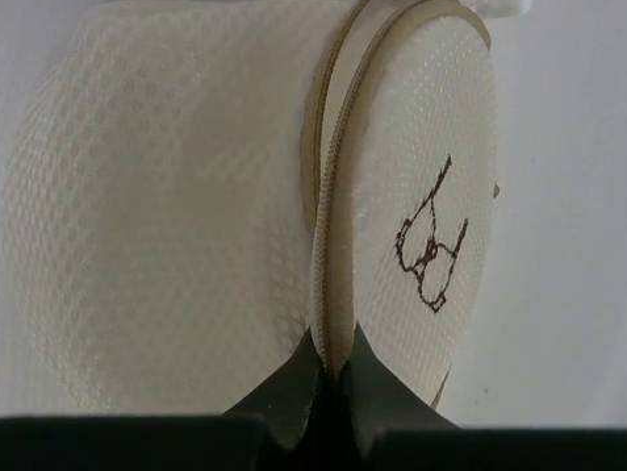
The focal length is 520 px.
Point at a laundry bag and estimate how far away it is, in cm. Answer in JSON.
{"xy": [241, 178], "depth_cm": 15.3}
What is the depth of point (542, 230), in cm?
27.9
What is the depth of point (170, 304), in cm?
15.2
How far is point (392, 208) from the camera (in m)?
0.16
